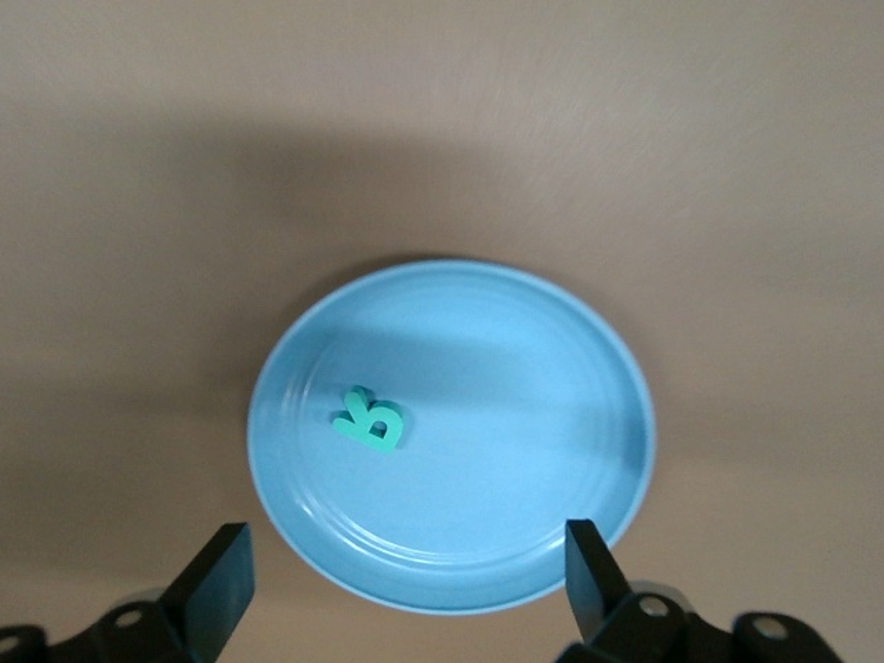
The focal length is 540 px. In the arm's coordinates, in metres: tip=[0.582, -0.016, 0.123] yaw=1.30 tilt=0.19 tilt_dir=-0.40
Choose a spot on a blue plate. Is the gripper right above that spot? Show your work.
Blue plate: at (553, 413)
Where the gripper would land: (426, 385)
Error right in the picture ≈ 0.065 m
Error up in the picture ≈ -0.016 m
Picture right, in the arm's axes = (cos(yaw), sin(yaw)) = (cos(1.30), sin(1.30)) = (0.267, 0.964)
Picture up, in the arm's axes = (-sin(yaw), cos(yaw)) = (-0.964, 0.267)
Move = error right · picture right + error up · picture up = 0.065 · (0.267, 0.964) + (-0.016) · (-0.964, 0.267) = (0.033, 0.058) m
New position = tip + move = (0.582, -0.016) + (0.033, 0.058) = (0.615, 0.042) m
Length of the move = √(0.033² + 0.058²) = 0.067 m
Lined up (within 0.02 m)? 0.067 ≥ 0.02, so no
